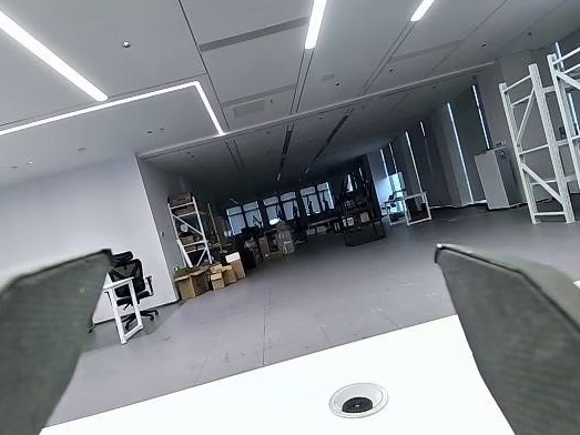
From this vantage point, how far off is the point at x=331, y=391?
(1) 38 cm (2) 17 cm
(1)
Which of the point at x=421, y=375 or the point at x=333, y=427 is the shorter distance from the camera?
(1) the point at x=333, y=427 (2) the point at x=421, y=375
(1)
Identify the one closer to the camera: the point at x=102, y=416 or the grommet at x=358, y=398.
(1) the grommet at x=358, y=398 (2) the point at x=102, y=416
(1)
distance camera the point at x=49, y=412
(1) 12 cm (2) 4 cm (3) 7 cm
(3)
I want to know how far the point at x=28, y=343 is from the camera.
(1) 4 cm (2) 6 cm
(2)
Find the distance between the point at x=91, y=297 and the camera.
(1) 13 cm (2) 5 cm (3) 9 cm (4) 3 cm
(3)
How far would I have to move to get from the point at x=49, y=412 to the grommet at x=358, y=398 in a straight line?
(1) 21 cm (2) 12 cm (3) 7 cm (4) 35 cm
(4)
